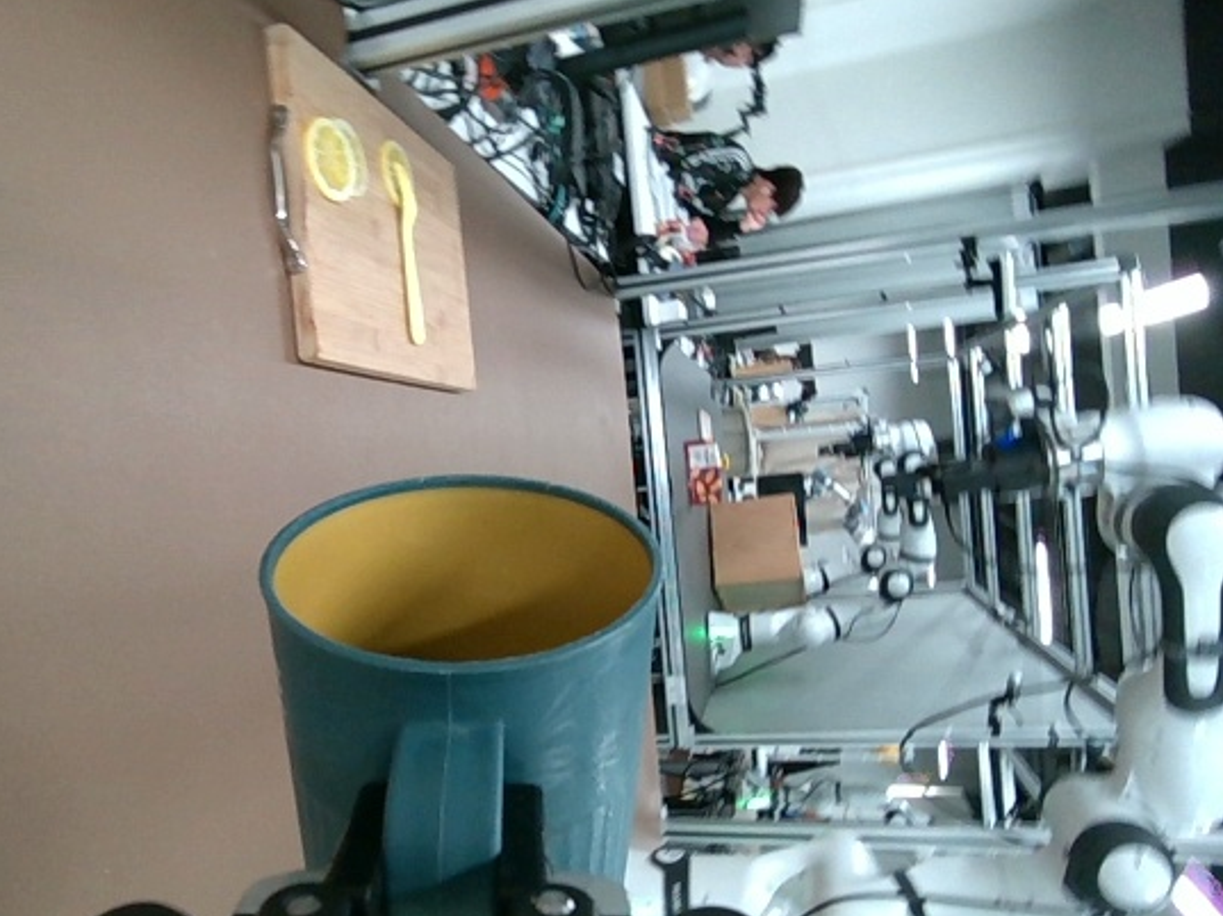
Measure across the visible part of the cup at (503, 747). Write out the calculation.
Physical size ≈ 6.6 cm
Edge pixels: (294, 781), (643, 725)
Size in pixels = √((643 − 294)² + (781 − 725)²) = 353 px
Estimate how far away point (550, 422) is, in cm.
128.2
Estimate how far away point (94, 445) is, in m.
0.434
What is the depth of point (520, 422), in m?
1.142
